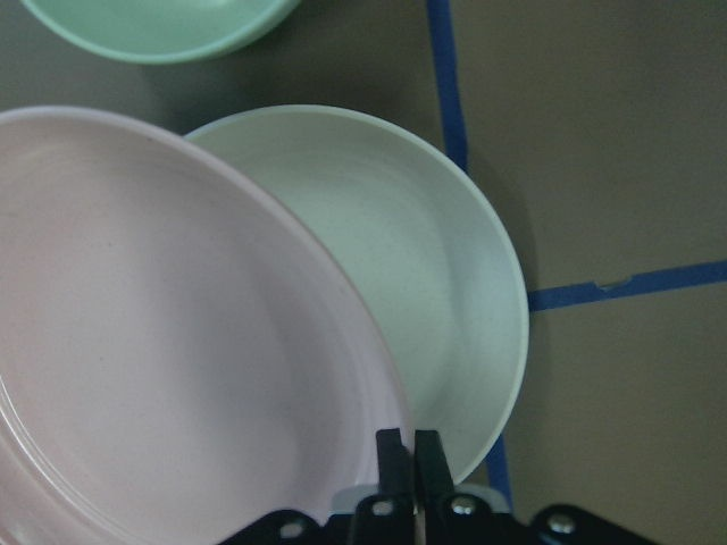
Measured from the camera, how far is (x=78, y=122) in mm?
150

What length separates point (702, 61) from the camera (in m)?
0.22

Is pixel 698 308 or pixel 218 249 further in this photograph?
pixel 698 308

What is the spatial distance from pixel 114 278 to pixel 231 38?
0.336ft

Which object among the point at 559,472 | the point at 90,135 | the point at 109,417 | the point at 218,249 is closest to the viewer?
the point at 90,135

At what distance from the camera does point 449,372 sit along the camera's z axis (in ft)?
0.82

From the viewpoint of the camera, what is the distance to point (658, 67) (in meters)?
0.22

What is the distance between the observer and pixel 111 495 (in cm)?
21.0

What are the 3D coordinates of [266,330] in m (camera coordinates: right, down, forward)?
(-0.037, 0.021, 0.183)

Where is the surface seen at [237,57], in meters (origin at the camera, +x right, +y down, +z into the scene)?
(-0.059, -0.093, 0.231)

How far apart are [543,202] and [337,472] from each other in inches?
5.66

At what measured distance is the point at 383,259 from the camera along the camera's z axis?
0.24m

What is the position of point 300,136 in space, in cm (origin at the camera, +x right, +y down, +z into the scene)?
(-3.0, -5.7, 22.3)

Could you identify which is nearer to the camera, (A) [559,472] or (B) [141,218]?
(B) [141,218]

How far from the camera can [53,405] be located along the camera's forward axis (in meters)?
0.20

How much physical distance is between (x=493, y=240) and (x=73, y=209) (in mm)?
158

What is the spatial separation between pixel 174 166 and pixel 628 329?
0.684ft

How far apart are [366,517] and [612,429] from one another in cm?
19.0

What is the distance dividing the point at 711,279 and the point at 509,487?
140 millimetres

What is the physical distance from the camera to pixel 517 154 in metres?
0.23

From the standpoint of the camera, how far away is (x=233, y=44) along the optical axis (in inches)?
8.23

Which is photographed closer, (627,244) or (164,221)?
(164,221)

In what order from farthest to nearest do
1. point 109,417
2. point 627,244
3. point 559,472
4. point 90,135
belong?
point 559,472, point 627,244, point 109,417, point 90,135
